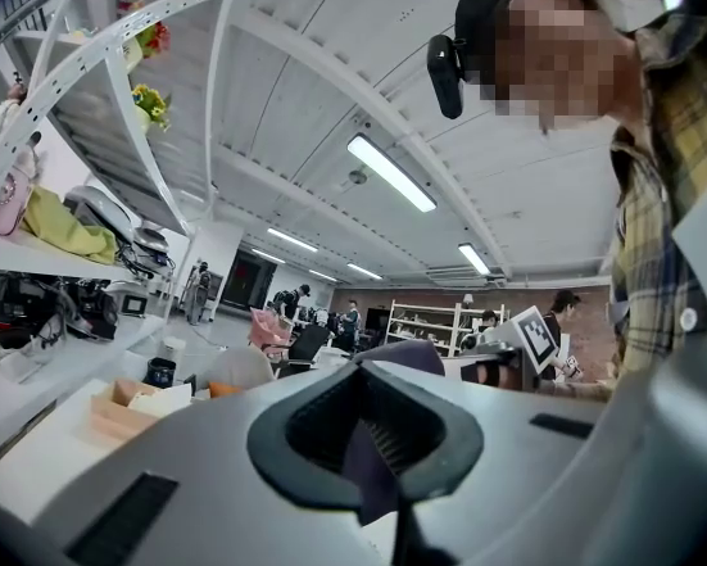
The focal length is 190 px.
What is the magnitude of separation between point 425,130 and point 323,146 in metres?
1.154

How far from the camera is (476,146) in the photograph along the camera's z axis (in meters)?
1.441

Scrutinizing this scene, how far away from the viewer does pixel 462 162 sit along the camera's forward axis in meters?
1.679

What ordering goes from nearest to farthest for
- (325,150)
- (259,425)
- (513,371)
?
(259,425)
(513,371)
(325,150)

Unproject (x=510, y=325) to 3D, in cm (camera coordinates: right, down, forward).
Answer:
(17.1, 4.9, 17.8)

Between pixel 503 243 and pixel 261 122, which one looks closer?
pixel 261 122

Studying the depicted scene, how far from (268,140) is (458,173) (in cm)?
233.5

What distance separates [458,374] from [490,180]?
2510mm

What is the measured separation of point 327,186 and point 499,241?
3006mm

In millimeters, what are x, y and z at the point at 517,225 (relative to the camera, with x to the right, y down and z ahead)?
(2422, -819, 2282)

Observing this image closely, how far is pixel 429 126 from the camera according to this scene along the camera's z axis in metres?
1.411

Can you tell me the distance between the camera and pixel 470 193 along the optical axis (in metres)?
2.072

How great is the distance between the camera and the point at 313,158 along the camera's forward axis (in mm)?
2177

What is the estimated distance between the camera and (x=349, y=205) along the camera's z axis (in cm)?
308.3

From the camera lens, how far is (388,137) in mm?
1665

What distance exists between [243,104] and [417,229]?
3.096m

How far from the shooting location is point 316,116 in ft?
5.121

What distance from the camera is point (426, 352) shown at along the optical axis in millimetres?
153

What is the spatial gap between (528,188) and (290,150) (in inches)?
115.17

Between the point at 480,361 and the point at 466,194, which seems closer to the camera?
the point at 480,361

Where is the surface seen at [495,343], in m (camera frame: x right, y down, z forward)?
(0.159, 0.070, 0.186)

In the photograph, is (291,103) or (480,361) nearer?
(480,361)

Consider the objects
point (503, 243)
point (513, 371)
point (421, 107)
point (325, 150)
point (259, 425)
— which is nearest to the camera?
point (259, 425)
